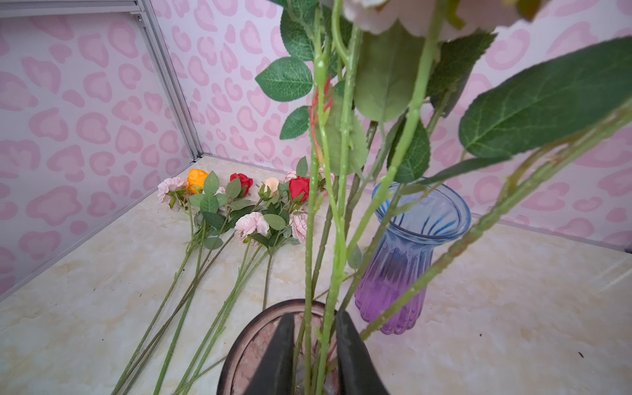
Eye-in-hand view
Looking at the purple vase at column 437, row 220, you'd find the gripper off to the left in this shot.
In the image, the sideways direction away from the red rose at column 299, row 184 for the gripper is right.
The gripper is, relative to the pale green stem at column 475, row 232 in this image, on the left.
Pushing the pale green stem at column 475, row 232 to the purple vase at column 437, row 220 moves it, in depth from the camera, farther
